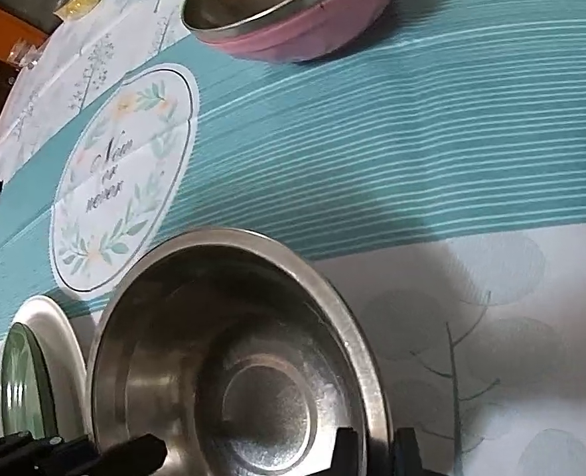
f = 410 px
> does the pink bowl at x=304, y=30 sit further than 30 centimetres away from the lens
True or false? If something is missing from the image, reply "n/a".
false
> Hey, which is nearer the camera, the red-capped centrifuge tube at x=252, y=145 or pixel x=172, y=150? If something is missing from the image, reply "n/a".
n/a
